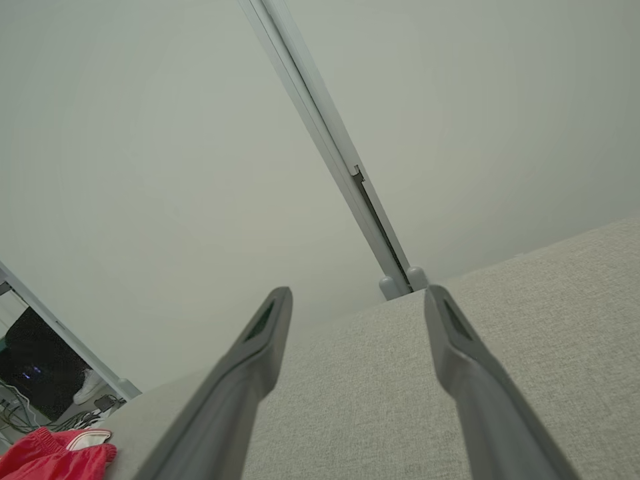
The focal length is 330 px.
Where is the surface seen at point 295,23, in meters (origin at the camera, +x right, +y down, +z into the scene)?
(-0.042, -0.377, 0.605)

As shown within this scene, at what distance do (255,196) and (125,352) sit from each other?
71.2 cm

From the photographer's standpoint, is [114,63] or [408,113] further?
[114,63]

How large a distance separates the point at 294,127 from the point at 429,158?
0.27 m

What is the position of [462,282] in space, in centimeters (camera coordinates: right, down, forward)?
(18.0, 5.3, 40.0)

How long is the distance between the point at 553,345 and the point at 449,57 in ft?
1.72

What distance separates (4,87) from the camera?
2.487 feet

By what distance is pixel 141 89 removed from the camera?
27.88 inches

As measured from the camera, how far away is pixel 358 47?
1.963 ft

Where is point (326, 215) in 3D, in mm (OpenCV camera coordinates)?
(14, -54, 739)

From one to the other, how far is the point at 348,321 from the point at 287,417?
0.16 metres

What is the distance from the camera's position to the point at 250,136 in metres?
0.70

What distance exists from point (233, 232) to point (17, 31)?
57.2 centimetres

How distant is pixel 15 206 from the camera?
88.7 centimetres

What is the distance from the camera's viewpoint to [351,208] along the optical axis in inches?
28.42

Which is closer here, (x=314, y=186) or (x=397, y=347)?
(x=397, y=347)

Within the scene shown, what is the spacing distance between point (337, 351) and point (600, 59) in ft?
2.12

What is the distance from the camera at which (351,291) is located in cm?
80.8

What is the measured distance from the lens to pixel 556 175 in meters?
0.60

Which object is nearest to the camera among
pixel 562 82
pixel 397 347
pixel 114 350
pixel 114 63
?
pixel 397 347

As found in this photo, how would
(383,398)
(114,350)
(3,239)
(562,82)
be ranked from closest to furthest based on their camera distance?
(383,398)
(562,82)
(3,239)
(114,350)

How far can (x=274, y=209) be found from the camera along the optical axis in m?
0.76

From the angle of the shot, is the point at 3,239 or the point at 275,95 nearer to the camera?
the point at 275,95
